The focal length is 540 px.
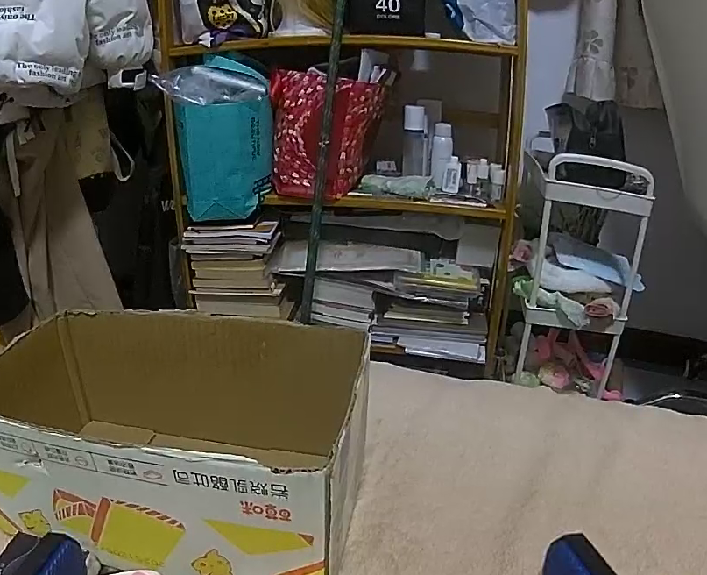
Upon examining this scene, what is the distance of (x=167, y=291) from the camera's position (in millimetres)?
1193

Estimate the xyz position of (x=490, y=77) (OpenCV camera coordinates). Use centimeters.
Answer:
(31.2, -48.7, 114.7)

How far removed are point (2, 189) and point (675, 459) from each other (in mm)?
1137

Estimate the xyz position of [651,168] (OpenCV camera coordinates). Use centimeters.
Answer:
(71.5, -31.3, 114.6)

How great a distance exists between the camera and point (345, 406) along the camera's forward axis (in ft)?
1.21

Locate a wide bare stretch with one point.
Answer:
(625, 502)

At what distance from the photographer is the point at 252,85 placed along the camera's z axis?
95.8 cm

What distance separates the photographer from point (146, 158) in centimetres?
115.7

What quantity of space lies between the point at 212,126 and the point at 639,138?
94.1 cm

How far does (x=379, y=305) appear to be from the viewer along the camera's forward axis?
1163 millimetres

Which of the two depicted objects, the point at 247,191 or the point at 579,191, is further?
the point at 247,191

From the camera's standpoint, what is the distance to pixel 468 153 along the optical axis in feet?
3.90

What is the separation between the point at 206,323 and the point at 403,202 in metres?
0.73

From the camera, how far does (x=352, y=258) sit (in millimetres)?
1123

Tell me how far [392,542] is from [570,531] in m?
0.13

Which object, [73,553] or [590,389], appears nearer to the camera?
[73,553]

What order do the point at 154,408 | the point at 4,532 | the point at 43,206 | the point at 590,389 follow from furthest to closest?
1. the point at 590,389
2. the point at 43,206
3. the point at 154,408
4. the point at 4,532

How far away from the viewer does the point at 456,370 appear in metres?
1.18
